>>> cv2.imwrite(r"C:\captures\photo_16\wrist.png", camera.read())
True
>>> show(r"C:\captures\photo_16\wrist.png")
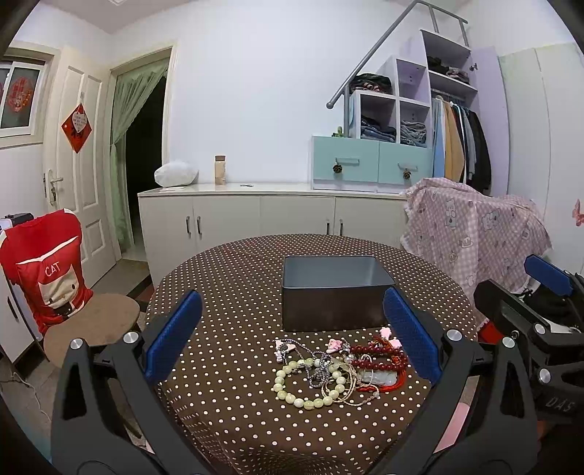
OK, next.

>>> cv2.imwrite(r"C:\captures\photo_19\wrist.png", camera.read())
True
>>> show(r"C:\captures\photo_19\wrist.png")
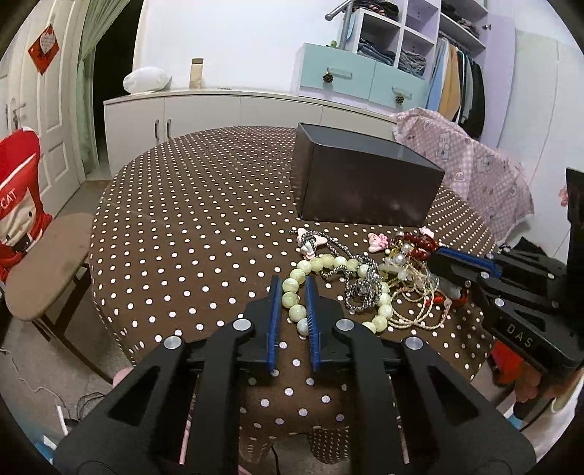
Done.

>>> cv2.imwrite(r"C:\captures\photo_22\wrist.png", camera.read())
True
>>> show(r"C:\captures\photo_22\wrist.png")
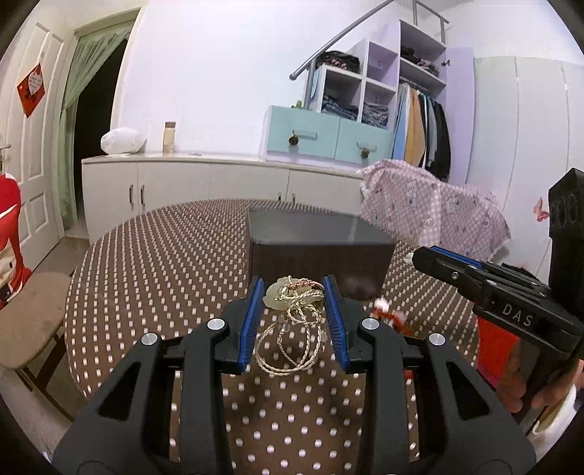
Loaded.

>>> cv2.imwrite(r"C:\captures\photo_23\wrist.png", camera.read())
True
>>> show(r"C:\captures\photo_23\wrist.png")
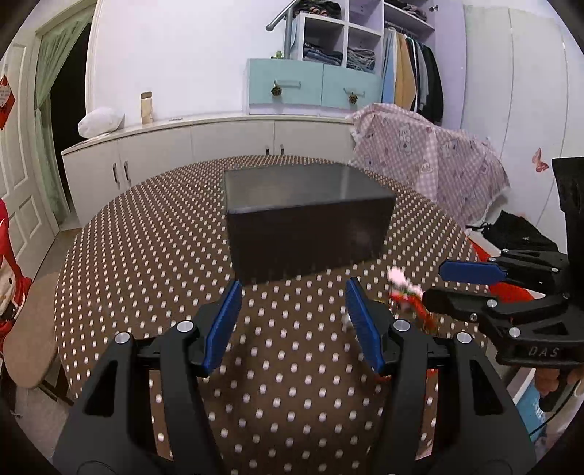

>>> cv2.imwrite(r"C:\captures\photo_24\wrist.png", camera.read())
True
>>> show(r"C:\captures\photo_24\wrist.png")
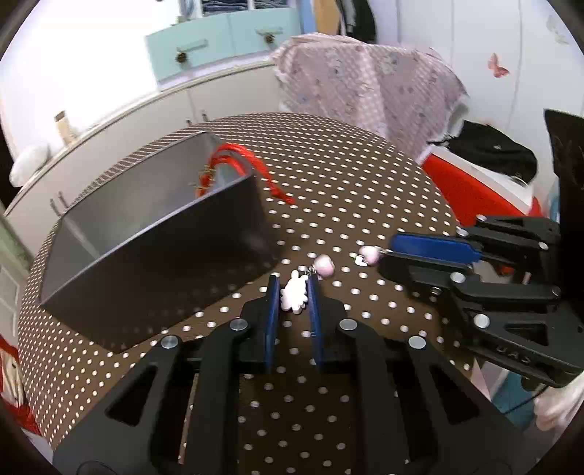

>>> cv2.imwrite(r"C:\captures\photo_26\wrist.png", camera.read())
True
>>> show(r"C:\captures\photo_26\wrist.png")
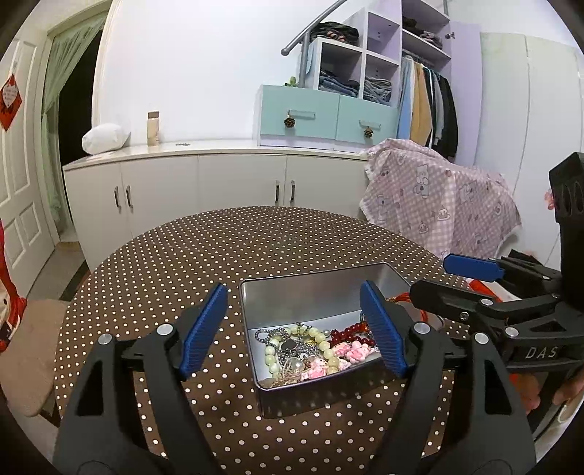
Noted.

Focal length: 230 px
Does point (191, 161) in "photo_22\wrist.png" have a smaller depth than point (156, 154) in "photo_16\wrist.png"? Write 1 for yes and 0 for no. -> 1
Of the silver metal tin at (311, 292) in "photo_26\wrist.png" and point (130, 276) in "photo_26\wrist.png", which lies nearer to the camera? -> the silver metal tin at (311, 292) in "photo_26\wrist.png"
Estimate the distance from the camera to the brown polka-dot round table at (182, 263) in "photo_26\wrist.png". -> 27.5 cm
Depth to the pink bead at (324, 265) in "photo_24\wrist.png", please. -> 12.9 cm
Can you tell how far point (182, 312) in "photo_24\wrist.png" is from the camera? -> 11.3 cm
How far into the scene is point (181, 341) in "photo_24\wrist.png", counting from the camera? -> 6.6 cm
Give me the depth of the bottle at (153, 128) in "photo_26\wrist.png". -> 98.8 cm
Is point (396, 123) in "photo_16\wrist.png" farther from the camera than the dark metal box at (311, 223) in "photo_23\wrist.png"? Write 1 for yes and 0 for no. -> 1
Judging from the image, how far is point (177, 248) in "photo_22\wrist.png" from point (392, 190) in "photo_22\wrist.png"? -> 99.4 cm
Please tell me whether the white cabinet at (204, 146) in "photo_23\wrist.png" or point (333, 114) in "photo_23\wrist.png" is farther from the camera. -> point (333, 114) in "photo_23\wrist.png"
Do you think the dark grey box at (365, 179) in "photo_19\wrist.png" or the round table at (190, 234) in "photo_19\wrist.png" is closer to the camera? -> the round table
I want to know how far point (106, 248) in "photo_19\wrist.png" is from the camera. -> 12.3 cm
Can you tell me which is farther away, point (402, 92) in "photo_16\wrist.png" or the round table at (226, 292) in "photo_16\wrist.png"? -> point (402, 92) in "photo_16\wrist.png"
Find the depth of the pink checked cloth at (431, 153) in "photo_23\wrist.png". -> 68.3 cm
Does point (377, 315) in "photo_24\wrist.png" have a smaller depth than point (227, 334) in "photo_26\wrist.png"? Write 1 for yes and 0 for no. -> 1
